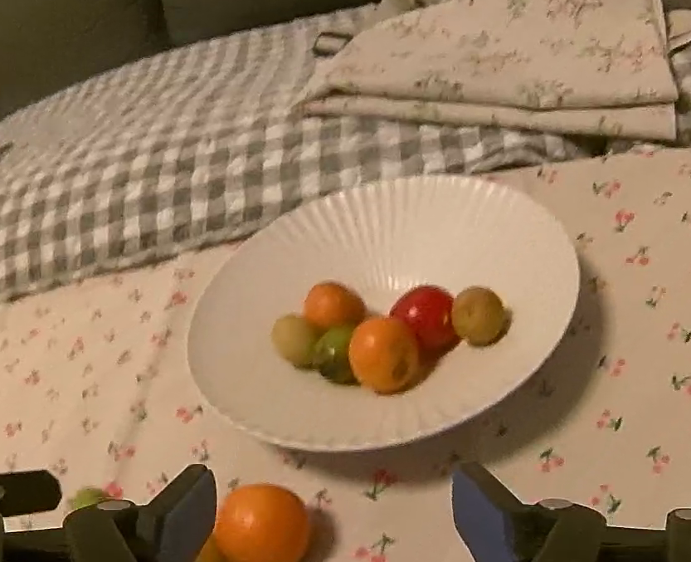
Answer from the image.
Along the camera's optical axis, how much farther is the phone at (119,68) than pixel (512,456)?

I'd need a view that shows the phone, and this one doesn't.

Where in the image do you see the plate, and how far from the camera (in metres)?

(418,219), 0.389 metres

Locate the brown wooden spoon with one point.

I can't find the brown wooden spoon in this picture.

